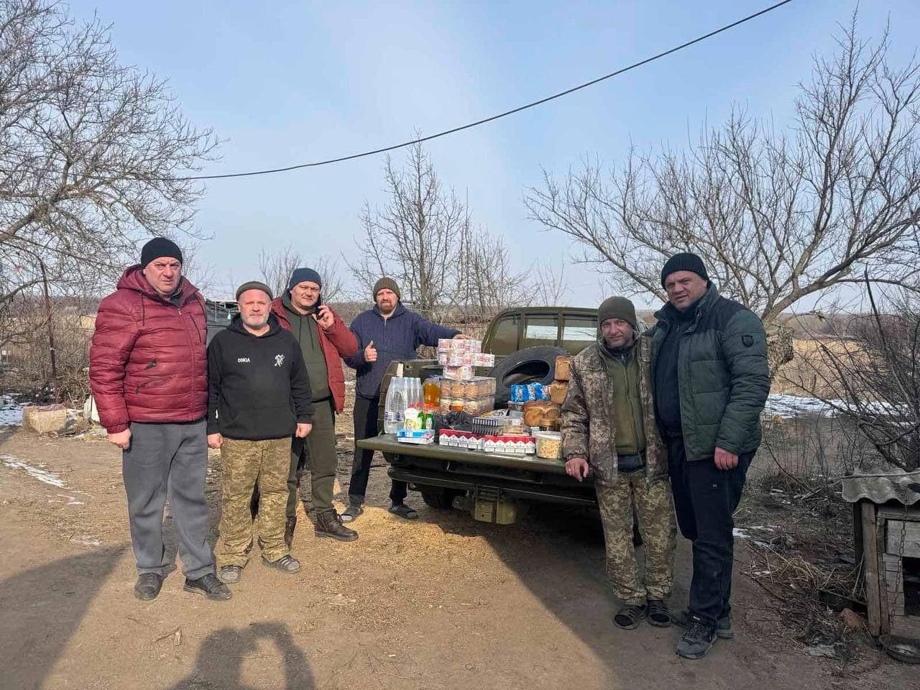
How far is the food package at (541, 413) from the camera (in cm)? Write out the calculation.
Opposite edges: (523, 415), (560, 415)
Actual size ≈ 24.7 cm
Size in pixels = 560 − 523 = 37 px
Focal length ≈ 610 px
Distance from the camera = focal length × actual size / size in pixels = 610 × 24.7 / 37 = 407.2 cm
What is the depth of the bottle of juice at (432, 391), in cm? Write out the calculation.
Opposite edges: (431, 377), (433, 409)
Actual size ≈ 23.2 cm
Size in pixels = √((433 − 431)² + (409 − 377)²) = 32 px
Distance from the camera = focal length × actual size / size in pixels = 610 × 23.2 / 32 = 442.2 cm
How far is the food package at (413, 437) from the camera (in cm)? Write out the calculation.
Opposite edges: (396, 436), (434, 437)
Actual size ≈ 25.1 cm
Size in pixels = √((434 − 396)² + (437 − 436)²) = 38 px
Distance from the camera = focal length × actual size / size in pixels = 610 × 25.1 / 38 = 402.9 cm
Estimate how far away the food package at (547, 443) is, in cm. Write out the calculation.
Opposite edges: (547, 431), (547, 459)
Actual size ≈ 17.5 cm
Size in pixels = 459 − 431 = 28 px
Distance from the camera = focal length × actual size / size in pixels = 610 × 17.5 / 28 = 381.2 cm
